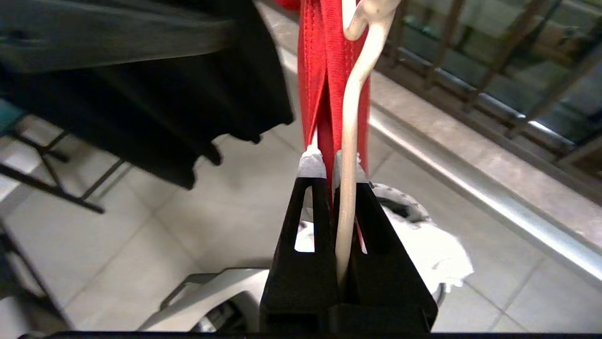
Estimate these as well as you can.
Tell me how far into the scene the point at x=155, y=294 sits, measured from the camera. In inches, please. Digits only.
47.4
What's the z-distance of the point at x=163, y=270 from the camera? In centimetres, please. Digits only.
122.8
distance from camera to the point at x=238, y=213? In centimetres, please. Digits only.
122.3
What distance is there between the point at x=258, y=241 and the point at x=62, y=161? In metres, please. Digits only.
1.112
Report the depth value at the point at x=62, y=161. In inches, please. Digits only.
58.8
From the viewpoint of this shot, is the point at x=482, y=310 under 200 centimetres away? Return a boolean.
true
